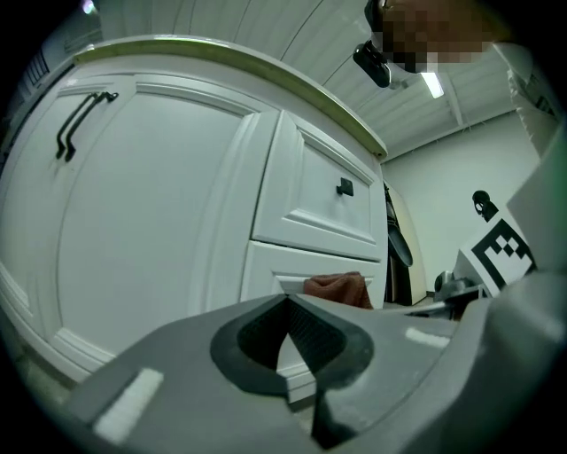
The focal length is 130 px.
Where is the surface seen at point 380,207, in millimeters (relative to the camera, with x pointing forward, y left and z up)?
(298, -248, 53)

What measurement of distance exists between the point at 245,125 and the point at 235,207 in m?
0.13

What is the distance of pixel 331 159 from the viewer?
23.1cm

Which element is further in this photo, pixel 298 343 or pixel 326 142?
pixel 326 142

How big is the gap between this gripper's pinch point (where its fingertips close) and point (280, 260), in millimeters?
45

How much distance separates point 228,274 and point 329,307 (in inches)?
3.87

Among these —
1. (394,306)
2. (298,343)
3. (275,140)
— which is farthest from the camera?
(394,306)

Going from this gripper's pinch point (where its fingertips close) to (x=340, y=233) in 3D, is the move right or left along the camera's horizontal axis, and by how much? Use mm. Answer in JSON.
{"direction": "right", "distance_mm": 84}

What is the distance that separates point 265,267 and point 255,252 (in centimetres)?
2.0

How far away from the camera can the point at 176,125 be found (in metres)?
0.12

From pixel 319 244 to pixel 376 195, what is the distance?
9.41 inches

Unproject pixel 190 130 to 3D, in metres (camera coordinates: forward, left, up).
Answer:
(0.127, 0.118, 0.123)

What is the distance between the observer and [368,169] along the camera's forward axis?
0.939 ft

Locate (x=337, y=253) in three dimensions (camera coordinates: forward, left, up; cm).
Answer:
(19.8, -8.3, -4.0)

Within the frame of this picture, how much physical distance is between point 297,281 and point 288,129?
0.23 metres

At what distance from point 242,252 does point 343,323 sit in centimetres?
11.0

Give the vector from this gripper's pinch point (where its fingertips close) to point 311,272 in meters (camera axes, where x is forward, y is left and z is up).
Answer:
(0.058, -0.028, -0.006)

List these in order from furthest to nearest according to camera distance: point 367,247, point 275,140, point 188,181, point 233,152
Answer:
1. point 367,247
2. point 275,140
3. point 233,152
4. point 188,181

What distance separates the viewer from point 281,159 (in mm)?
172

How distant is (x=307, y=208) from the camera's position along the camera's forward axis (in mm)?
187

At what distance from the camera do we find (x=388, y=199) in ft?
4.92

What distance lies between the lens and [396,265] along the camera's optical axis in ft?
4.59

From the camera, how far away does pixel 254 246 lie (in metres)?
0.14

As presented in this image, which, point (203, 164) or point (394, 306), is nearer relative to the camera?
point (203, 164)

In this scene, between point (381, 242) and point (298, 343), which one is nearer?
point (298, 343)

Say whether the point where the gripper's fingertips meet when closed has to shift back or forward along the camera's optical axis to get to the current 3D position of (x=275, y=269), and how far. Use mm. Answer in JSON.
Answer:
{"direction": "forward", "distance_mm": 37}

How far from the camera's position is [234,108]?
0.507 ft
